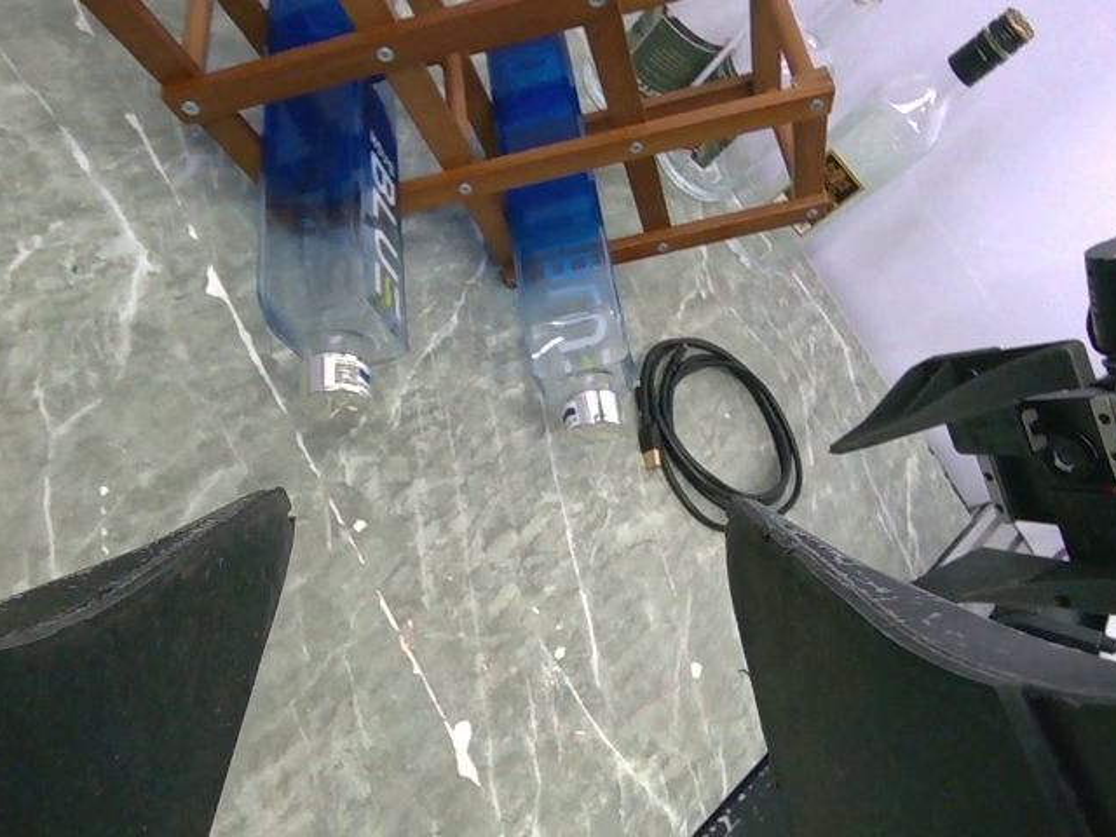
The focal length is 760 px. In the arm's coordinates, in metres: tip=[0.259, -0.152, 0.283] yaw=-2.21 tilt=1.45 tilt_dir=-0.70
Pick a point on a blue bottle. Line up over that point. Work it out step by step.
Blue bottle: at (330, 265)
Where the gripper would land: (236, 719)
Error right in the picture ≈ -0.018 m (measured parallel to the ground, though from here the point appears right of the landing spot)
Error up in the picture ≈ 0.188 m
Picture right, in the arm's axes = (cos(yaw), sin(yaw)) = (cos(-2.21), sin(-2.21)) = (-0.597, -0.803)
Picture up, in the arm's axes = (-sin(yaw), cos(yaw)) = (0.803, -0.597)
Move = error right * picture right + error up * picture up = -0.018 * (-0.597, -0.803) + 0.188 * (0.803, -0.597) = (0.162, -0.098) m
Target = tip + move = (0.259, -0.152) + (0.162, -0.098) = (0.421, -0.250) m
Distance to move = sqrt(0.162^2 + (-0.098)^2) = 0.189 m
Lined up before moving (within 0.02 m)? 0.189 >= 0.02, so no
